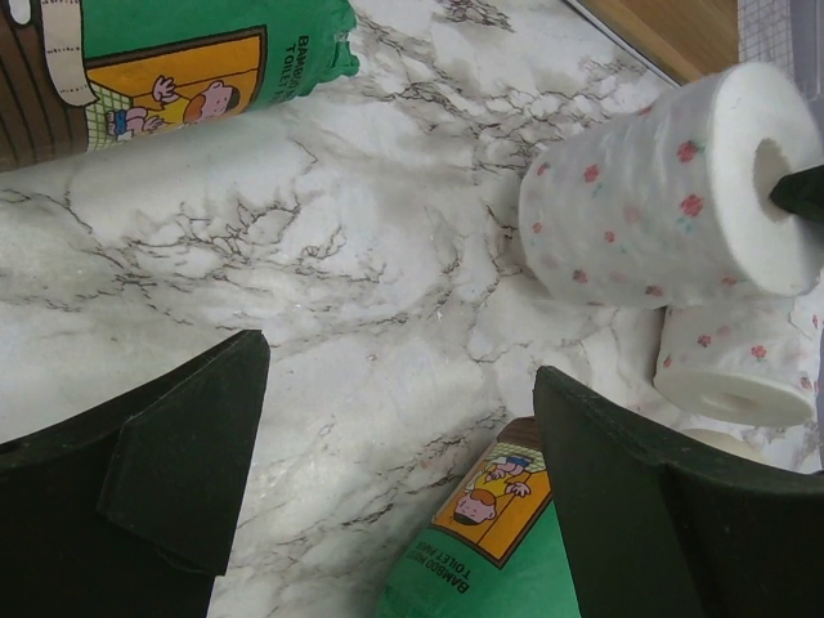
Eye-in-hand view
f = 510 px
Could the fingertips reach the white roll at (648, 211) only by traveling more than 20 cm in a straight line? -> no
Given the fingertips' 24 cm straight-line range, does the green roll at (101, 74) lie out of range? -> no
